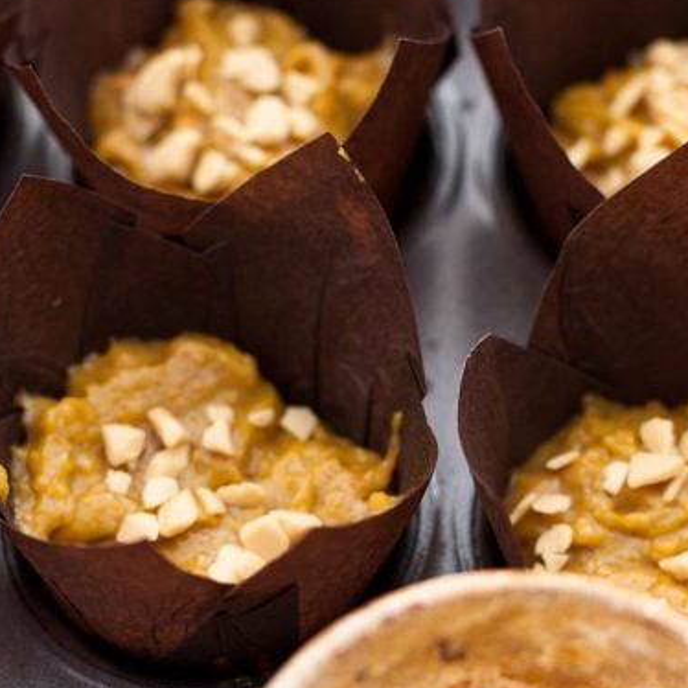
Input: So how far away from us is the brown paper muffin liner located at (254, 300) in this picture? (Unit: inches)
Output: 19.9 inches
